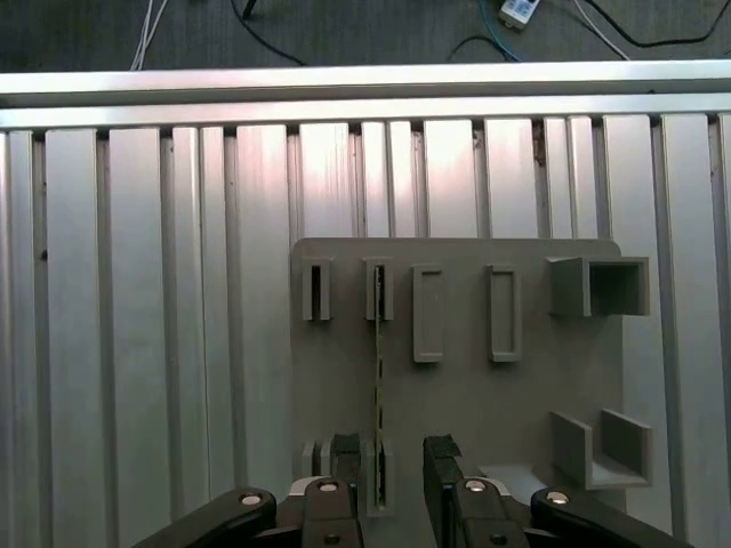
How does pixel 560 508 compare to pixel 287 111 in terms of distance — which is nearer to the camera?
pixel 560 508

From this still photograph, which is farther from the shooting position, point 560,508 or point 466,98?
point 466,98

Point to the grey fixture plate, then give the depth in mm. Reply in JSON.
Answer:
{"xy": [480, 400], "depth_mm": 278}

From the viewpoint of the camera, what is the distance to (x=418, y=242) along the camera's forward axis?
280 millimetres

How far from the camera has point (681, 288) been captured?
0.960 feet

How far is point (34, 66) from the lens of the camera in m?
1.133

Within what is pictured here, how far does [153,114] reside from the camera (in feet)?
0.930

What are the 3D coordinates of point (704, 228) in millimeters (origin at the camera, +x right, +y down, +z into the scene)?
(224, -34, 295)

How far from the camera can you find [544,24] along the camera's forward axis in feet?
3.838

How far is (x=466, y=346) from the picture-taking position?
27.8 centimetres

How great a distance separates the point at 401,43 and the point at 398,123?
996 millimetres

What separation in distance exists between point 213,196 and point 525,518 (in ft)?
0.813

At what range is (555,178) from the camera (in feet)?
0.959

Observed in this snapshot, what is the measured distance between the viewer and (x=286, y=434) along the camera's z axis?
280 mm

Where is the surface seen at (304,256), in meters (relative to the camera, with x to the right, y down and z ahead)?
(-0.036, -0.015, 0.277)

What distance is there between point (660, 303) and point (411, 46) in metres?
1.055

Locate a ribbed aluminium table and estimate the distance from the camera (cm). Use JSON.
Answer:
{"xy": [137, 344], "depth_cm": 27.9}

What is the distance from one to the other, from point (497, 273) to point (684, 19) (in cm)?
140.3

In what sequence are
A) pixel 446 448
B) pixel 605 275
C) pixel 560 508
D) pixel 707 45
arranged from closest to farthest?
pixel 560 508 → pixel 446 448 → pixel 605 275 → pixel 707 45
